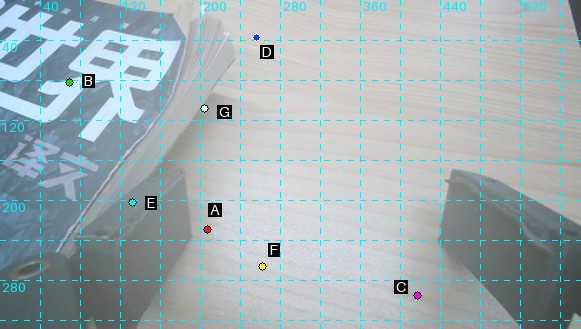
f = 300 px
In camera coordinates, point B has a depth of 0.093 meters.
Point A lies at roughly 0.101 meters from the camera.
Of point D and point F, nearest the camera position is point F.
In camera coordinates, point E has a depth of 0.069 meters.
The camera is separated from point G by 0.125 meters.
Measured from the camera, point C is 0.091 meters away.
